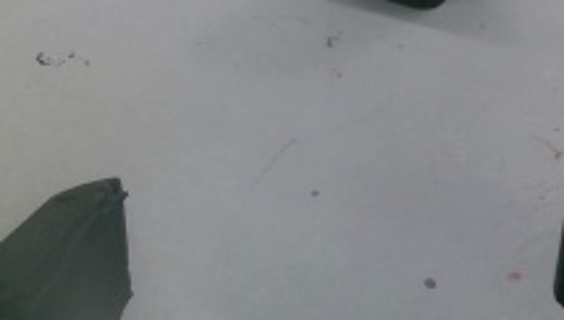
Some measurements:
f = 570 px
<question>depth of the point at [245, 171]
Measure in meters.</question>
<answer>Approximately 0.190m</answer>
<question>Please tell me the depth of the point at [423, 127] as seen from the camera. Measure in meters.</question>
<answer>Approximately 0.194m</answer>
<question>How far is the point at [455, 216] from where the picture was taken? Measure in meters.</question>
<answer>Approximately 0.164m</answer>
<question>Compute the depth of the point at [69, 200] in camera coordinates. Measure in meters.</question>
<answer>Approximately 0.087m</answer>
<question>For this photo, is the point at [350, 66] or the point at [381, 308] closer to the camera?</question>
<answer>The point at [381, 308]</answer>
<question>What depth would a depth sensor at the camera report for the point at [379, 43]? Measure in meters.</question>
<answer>Approximately 0.234m</answer>
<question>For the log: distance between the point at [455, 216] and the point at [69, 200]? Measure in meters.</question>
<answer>Approximately 0.113m</answer>
